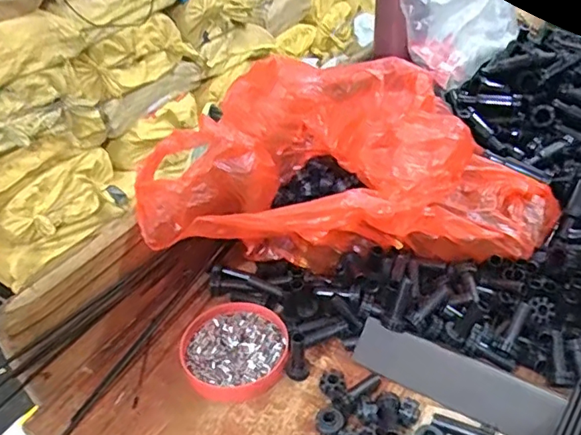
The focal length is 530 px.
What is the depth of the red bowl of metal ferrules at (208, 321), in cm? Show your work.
Edge pixels: (179, 351), (288, 351)
Actual span ≈ 8.5 cm
Span in pixels = 288 - 179 = 109 px
Distance = focal length × actual span / span in pixels = 530 × 8.5 / 109 = 41.3 cm
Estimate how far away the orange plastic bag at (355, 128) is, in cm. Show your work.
Edge pixels: (135, 200), (558, 202)
Actual span ≈ 36.2 cm
Span in pixels = √((558 - 135)² + (202 - 200)²) = 423 px
Distance = focal length × actual span / span in pixels = 530 × 36.2 / 423 = 45.4 cm
